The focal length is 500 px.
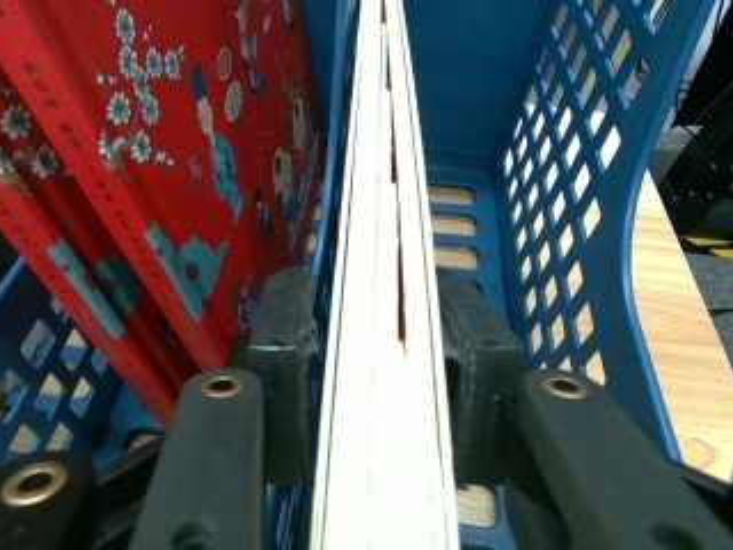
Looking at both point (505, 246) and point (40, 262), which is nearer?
point (40, 262)

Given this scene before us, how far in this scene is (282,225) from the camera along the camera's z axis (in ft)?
0.70

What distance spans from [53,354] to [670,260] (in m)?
0.29

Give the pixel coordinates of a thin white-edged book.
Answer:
(383, 285)

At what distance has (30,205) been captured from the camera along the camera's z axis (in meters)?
0.10

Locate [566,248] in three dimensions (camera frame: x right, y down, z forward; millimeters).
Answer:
(85, -11, 223)

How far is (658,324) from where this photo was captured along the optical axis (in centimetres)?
24.6

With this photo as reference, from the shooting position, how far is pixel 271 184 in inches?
7.66

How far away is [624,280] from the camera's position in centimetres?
13.8

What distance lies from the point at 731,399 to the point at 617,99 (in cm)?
14.7

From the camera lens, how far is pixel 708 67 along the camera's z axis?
1.07 m

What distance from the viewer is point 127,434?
0.19 m

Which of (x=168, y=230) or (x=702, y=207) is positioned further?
(x=702, y=207)

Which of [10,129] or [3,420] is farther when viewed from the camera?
[3,420]

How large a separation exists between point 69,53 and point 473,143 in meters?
0.24

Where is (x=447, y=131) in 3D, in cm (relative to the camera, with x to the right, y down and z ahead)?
(4.5, -8.1, 28.6)

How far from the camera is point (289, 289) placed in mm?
94

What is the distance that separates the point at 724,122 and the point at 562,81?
1135 mm
